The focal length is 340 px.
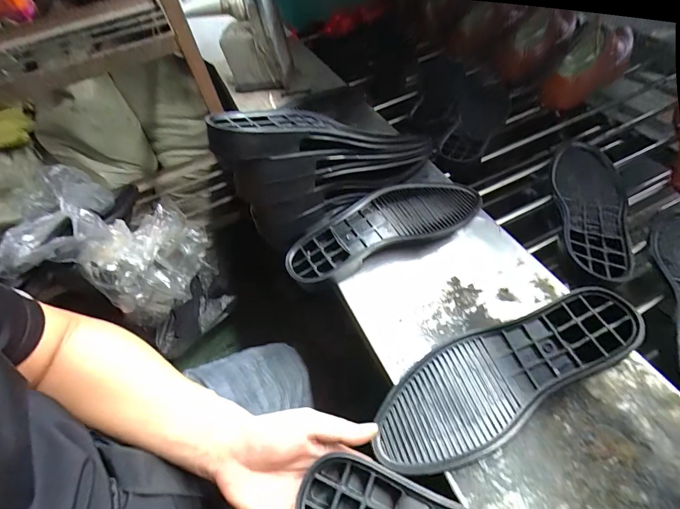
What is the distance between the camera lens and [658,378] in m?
0.331

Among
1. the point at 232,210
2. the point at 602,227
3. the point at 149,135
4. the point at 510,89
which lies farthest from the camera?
the point at 149,135

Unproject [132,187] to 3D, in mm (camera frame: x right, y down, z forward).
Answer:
(-589, -191, 972)

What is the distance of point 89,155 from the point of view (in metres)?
1.046

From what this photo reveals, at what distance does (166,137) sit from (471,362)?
124.0 cm

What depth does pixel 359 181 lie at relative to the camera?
1.534 ft

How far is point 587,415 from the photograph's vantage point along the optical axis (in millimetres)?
319

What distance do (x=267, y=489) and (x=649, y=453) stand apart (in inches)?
13.16

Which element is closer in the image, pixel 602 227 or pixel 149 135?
pixel 602 227

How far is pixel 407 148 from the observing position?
1.504 ft

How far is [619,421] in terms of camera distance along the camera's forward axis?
0.314 m

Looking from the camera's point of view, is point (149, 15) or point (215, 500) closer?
point (215, 500)

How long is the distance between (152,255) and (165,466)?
0.588 m

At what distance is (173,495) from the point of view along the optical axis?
320 millimetres

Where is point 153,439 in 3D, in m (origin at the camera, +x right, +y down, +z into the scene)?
(-0.176, 0.174, 0.322)

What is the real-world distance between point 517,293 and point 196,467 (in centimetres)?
38.5

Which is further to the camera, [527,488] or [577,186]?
[577,186]

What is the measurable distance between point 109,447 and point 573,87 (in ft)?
2.875

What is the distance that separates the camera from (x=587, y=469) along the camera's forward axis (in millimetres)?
295

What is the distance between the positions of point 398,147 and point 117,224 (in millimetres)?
728

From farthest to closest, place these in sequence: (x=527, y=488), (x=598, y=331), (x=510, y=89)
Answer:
(x=510, y=89) > (x=598, y=331) > (x=527, y=488)

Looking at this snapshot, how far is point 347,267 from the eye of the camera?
427 millimetres

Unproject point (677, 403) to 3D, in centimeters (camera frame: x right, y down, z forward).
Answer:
(31.0, 13.7, 31.4)
